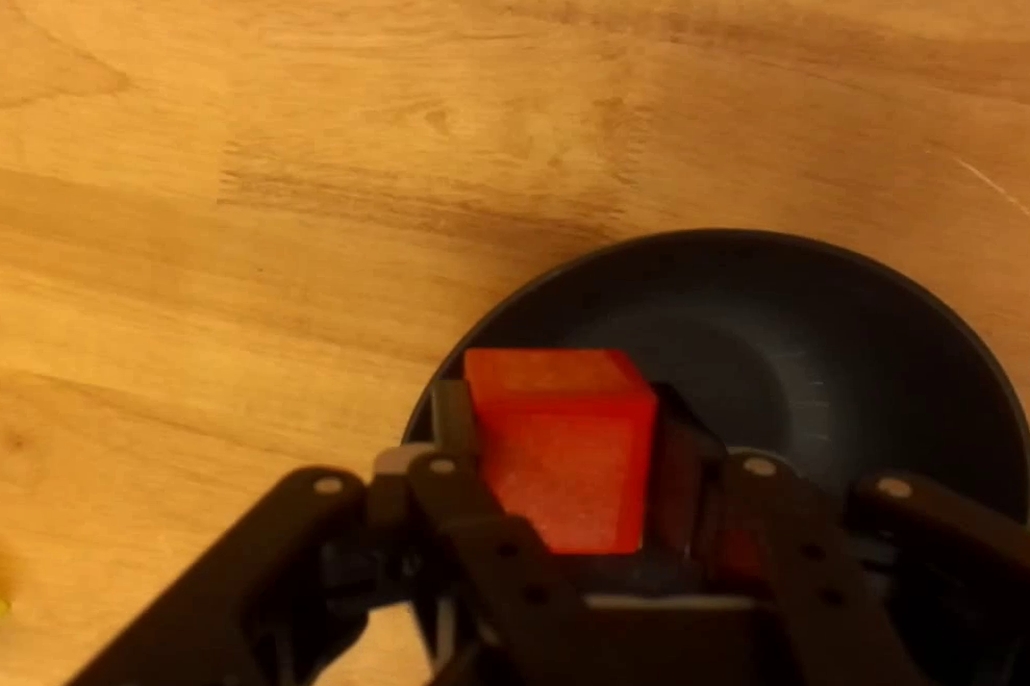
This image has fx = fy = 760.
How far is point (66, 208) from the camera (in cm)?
27.4
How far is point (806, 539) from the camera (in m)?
0.099
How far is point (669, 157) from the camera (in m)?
0.244
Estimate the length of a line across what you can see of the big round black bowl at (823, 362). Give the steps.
True size ≈ 12.6 cm
Opposite edges: (531, 282), (1026, 425)
Size in the image = sqrt((1026 - 531)^2 + (425 - 282)^2) = 515 px
